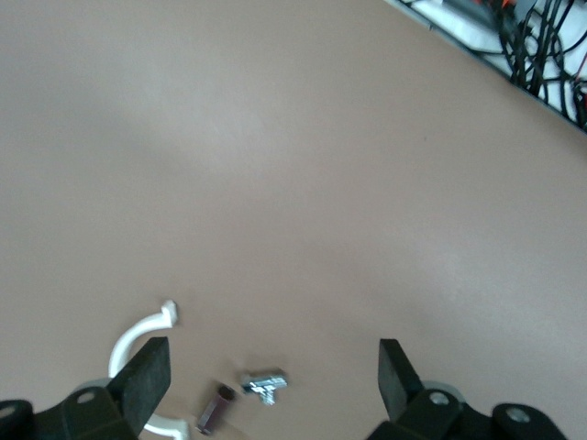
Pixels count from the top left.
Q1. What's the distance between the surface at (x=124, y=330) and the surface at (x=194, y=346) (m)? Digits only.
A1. 0.103

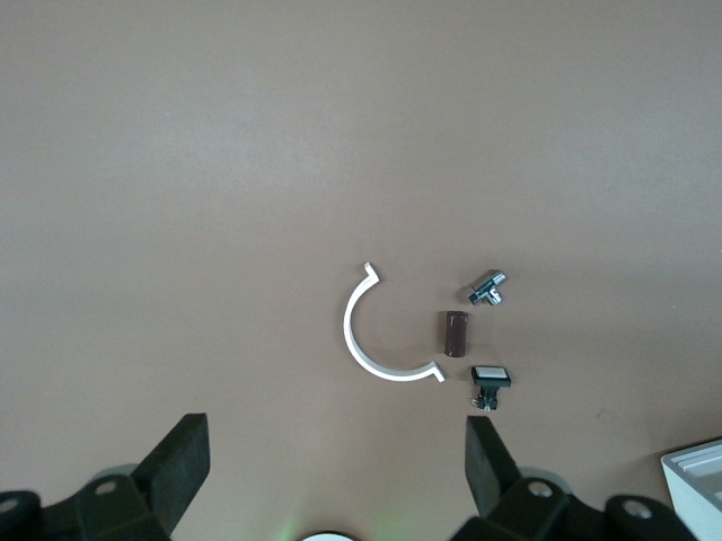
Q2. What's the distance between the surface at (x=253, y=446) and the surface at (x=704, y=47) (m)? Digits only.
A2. 0.832

